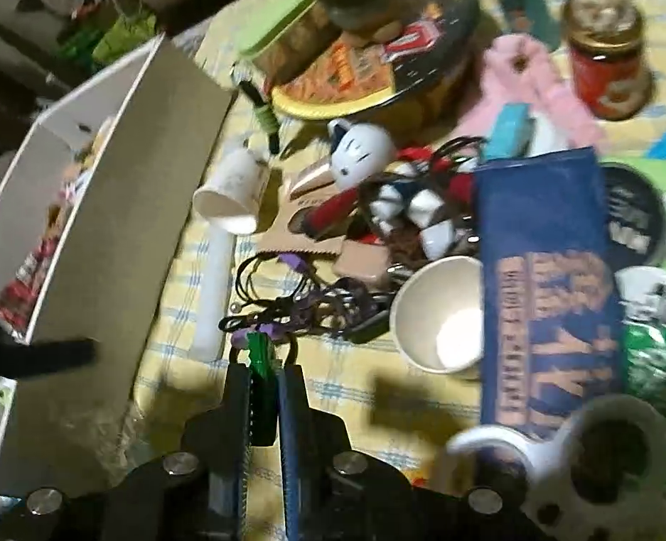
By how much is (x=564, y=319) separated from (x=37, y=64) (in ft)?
5.579

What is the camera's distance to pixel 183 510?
2.76 inches

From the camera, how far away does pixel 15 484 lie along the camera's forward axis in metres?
0.224

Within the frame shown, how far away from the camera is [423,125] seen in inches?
10.21

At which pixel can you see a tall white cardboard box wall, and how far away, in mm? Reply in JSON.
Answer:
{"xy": [121, 261], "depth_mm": 313}

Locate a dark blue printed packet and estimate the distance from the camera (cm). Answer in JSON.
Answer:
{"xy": [549, 292], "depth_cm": 14.9}

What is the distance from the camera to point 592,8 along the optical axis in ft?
0.520

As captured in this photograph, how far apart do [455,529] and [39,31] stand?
2.311 metres

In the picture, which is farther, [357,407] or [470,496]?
[357,407]

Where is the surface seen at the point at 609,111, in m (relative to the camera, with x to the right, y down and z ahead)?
(0.164, -0.089, 0.206)

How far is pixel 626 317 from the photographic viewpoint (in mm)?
146

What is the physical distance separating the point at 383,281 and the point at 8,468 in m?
0.283

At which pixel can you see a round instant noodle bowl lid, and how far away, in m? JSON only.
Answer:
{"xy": [377, 72], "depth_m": 0.249}

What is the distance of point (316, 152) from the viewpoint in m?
0.318

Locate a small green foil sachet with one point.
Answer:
(262,356)

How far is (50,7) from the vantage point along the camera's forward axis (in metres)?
1.414

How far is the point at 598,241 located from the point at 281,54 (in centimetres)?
23.1

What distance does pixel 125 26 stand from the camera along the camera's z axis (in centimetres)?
123.8

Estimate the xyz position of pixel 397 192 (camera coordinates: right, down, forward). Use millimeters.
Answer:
(34, -40, 225)

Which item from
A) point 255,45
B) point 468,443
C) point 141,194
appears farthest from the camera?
point 141,194

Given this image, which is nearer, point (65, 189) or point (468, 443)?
point (468, 443)
